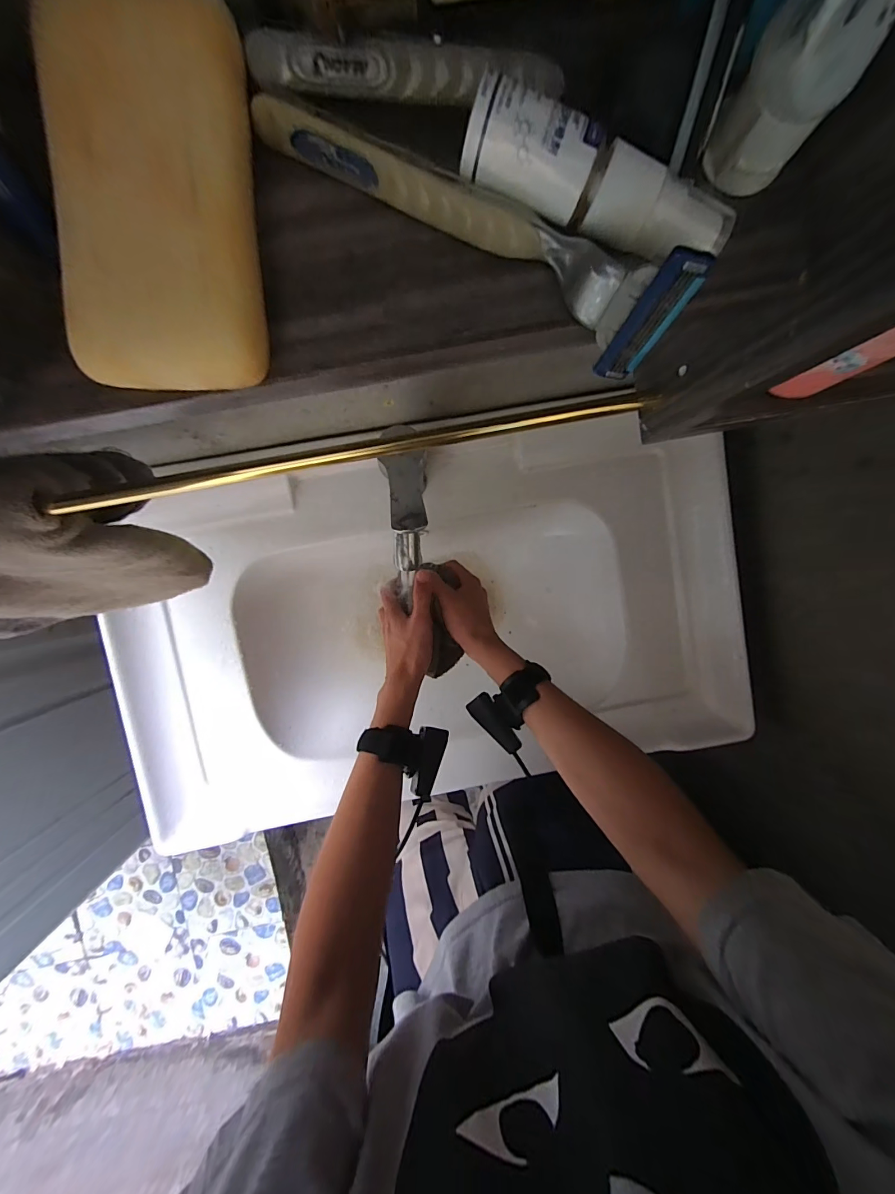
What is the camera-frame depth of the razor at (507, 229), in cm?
11.9
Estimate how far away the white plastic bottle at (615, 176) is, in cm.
11.6
